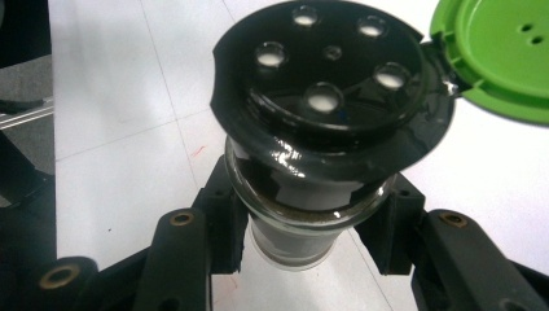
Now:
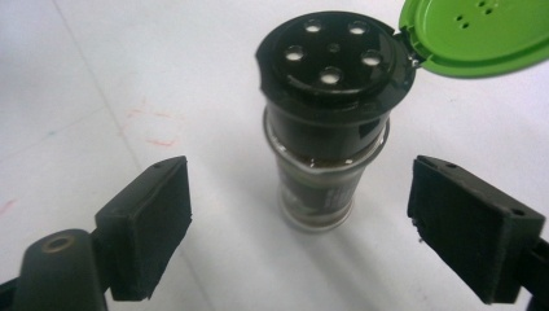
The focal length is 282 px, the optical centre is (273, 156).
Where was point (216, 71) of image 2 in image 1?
hidden
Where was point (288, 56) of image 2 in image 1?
moved
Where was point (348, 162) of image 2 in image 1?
moved
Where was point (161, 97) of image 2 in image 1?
hidden
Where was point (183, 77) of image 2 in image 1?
hidden
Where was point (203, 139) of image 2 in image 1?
hidden
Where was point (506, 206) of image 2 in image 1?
on the gripper
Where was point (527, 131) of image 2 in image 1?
out of view
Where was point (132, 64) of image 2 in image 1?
hidden
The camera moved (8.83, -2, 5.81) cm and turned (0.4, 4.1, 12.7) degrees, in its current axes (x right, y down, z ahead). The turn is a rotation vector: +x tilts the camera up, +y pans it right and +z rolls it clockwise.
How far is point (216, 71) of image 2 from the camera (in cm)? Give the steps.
Match in image 1: hidden, so can't triangulate
Depth ≈ 21.5 cm
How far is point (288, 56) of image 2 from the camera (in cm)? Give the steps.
Match in image 1: it moved, so can't triangulate
Depth ≈ 7.4 cm
